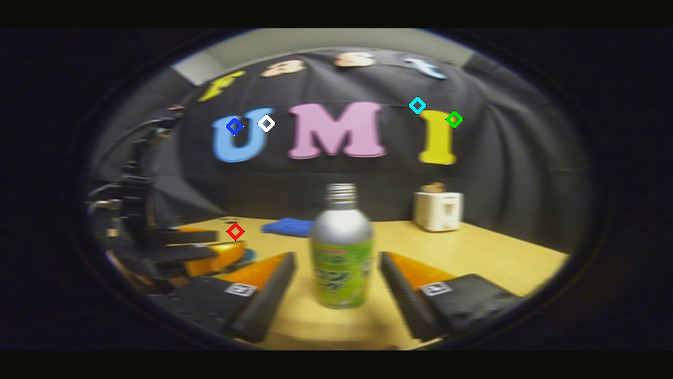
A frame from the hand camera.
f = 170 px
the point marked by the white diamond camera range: 59 cm
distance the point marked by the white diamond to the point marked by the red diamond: 50 cm
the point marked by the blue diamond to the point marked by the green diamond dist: 97 cm
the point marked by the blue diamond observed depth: 57 cm
